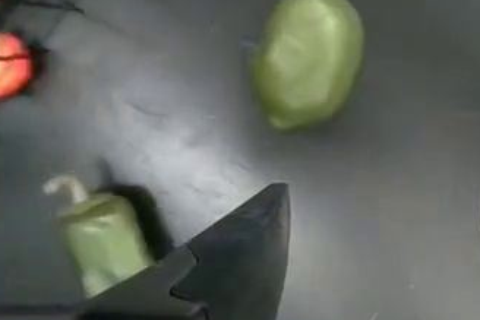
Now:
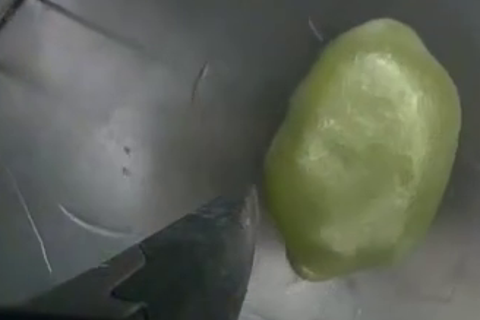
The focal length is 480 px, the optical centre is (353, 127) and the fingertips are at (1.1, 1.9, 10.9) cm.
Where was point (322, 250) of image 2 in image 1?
[283, 108]
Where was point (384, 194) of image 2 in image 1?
[317, 74]
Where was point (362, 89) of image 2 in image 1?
[302, 17]
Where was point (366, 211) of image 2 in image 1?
[307, 84]
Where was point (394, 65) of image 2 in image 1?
[323, 4]
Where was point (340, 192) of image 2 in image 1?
[291, 74]
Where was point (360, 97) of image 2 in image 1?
[301, 20]
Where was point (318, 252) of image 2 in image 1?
[280, 109]
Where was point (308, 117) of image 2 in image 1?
[273, 34]
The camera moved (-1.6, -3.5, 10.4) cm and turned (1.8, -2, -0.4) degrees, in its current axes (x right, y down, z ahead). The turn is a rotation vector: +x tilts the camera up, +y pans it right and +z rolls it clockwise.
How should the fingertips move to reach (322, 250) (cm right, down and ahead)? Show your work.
In image 1: (283, 108)
Lens distortion: small
With the camera's turn undone = (283, 108) rotated by (-1.8, 2, 0.4) degrees = (300, 123)
Parallax in y = 123 - 250 = -127 px
Pixels from centre = 123 - 127 = -4 px
Depth = (focal length * move down - pixels from centre * move ahead) / parallax = (480 * (-3.5) - (-4) * 10.4) / (-127) = (-1680 - (-41.6)) / (-127) = -1638.4 / (-127) = 12.9 cm
Right of the camera = (x - centre x) * depth / focal length = (322 - 353) * 12.9 / 480 = -0.8 cm
Down from the camera = (y - centre y) * depth / focal length = (250 - 127) * 12.9 / 480 = 3.3 cm
From the fingertips = (right, down, depth) - fingertips = (-0.8, 3.3, 12.9) - (1.1, 1.9, 10.9) = (-1.9, 1.4, 2.0) cm
Would the fingertips close on that exact spot? no
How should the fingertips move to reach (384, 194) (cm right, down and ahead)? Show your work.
In image 1: (317, 74)
Lens distortion: small
With the camera's turn undone = (317, 74) rotated by (-1.8, 2, 0.4) degrees = (334, 89)
Parallax in y = 89 - 194 = -105 px
Pixels from centre = 89 - 127 = -38 px
Depth = (focal length * move down - pixels from centre * move ahead) / parallax = (480 * (-3.5) - (-38) * 10.4) / (-105) = (-1680 - (-395.2)) / (-105) = -1284.8 / (-105) = 12.2 cm
Right of the camera = (x - centre x) * depth / focal length = (384 - 353) * 12.2 / 480 = 0.8 cm
Down from the camera = (y - centre y) * depth / focal length = (194 - 127) * 12.2 / 480 = 1.7 cm
From the fingertips = (right, down, depth) - fingertips = (0.8, 1.7, 12.2) - (1.1, 1.9, 10.9) = (-0.3, -0.2, 1.3) cm
Would the fingertips close on that exact spot? maybe
